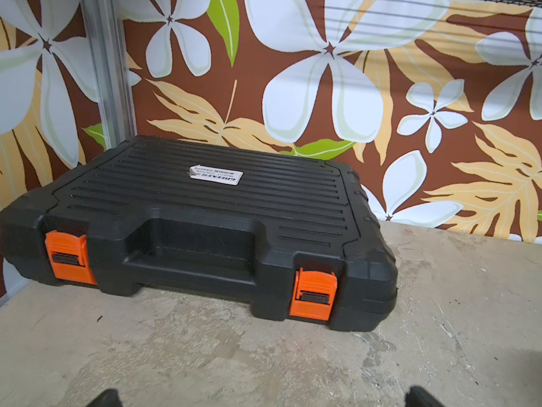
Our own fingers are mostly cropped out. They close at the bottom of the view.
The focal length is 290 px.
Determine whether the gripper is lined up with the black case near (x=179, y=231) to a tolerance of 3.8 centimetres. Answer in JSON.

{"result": false}

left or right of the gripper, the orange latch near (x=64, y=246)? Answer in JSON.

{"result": "left"}

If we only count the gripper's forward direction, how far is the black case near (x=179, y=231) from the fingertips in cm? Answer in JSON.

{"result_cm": 19.1}

